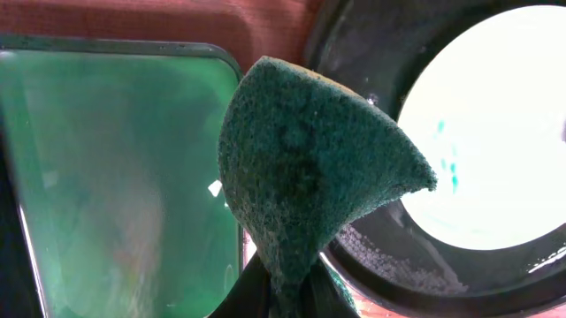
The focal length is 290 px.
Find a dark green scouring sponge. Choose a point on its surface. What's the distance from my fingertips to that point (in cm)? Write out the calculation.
Where the fingertips would meet: pixel (282, 260), depth ≈ 9.5 cm
Dark green scouring sponge: pixel (319, 158), depth ≈ 7.4 cm
Ahead = object depth - fingertip depth = 7.4 - 9.5 = -2.1 cm
Right of the fingertips ≈ 1.0 cm
Down from the fingertips ≈ -3.4 cm
Total distance = √(ahead² + right² + down²) = √((-2.1)² + 1.0² + (-3.4)²) = 4.1 cm
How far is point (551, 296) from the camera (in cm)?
27.0
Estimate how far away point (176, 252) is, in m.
0.25
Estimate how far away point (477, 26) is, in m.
0.21
